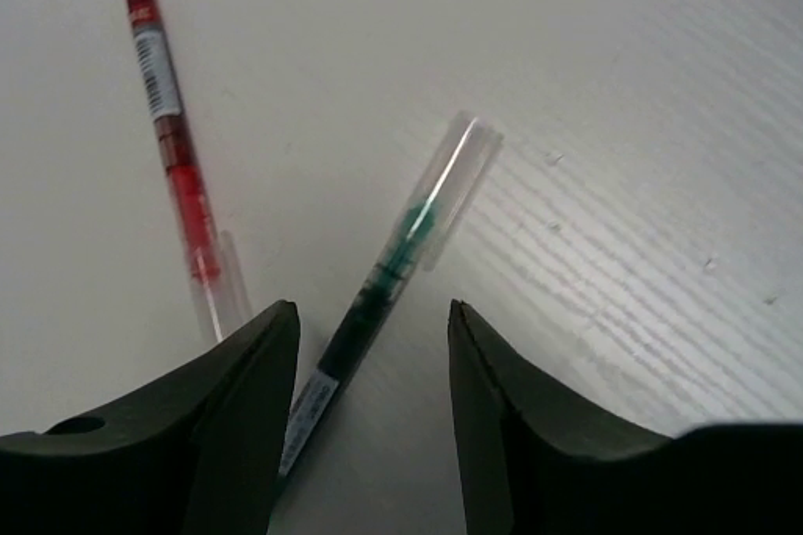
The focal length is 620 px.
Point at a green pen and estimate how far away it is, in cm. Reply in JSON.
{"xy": [440, 197], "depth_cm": 17.8}
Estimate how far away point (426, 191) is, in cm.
17.9
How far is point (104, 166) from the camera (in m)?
0.199
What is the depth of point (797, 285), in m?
0.158
